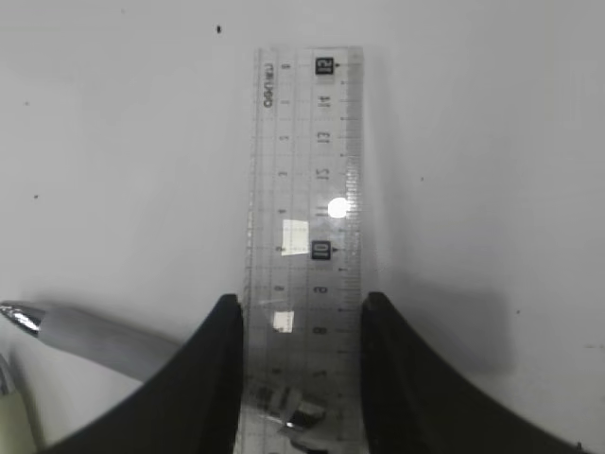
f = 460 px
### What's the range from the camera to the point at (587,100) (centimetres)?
Approx. 12.3 centimetres.

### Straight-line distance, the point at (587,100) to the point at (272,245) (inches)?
Approx. 3.6 inches.

